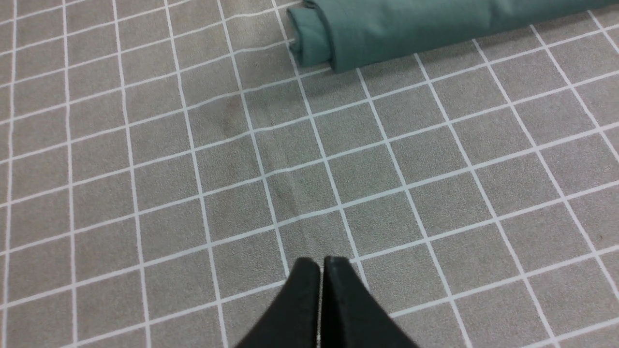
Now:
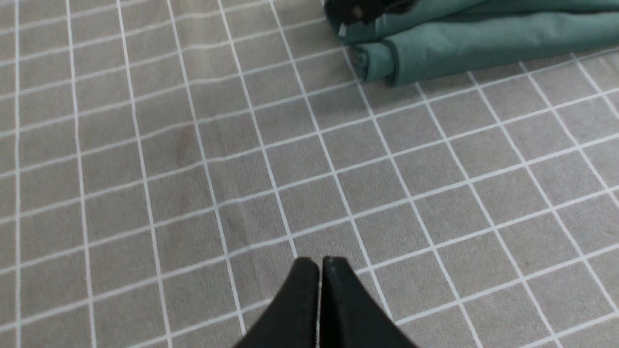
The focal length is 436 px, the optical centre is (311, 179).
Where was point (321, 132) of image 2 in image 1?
[372, 99]
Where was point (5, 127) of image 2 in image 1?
[56, 100]
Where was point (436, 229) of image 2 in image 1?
[496, 198]
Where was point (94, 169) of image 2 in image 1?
[142, 140]
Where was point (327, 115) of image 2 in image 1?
[378, 81]
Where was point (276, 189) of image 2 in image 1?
[326, 159]
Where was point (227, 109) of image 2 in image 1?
[272, 78]
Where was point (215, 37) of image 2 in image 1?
[260, 4]
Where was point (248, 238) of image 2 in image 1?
[297, 207]
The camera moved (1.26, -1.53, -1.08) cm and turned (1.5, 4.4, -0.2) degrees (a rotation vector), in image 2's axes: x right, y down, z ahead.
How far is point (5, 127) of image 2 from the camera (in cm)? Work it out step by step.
In image 1: (56, 100)
Lens distortion: small
Without the rotation = (56, 100) rotated by (-1.5, -4.4, 0.2) degrees = (10, 107)
Disparity in y = 107 − 127 = -20 px
Pixels from centre = 107 − 179 = -72 px
Depth = (focal length × move down − pixels from centre × move ahead) ÷ disparity = (436 × (-1.53) − (-72) × (-1.08)) ÷ (-20) = (-667.08 − 77.76) ÷ (-20) = -744.84 ÷ (-20) = 37.2 cm
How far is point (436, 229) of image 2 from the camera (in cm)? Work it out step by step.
In image 1: (496, 198)
Lens distortion: small
Without the rotation = (496, 198) rotated by (-1.5, -4.4, 0.2) degrees = (458, 209)
Disparity in x = 458 − 436 = 22 px
Pixels from centre = 458 − 311 = 147 px
Depth = (focal length × move right − pixels from centre × move ahead) ÷ disparity = (436 × 1.26 − 147 × (-1.08)) ÷ 22 = (549.36 − (-158.76)) ÷ 22 = 708.12 ÷ 22 = 32.2 cm
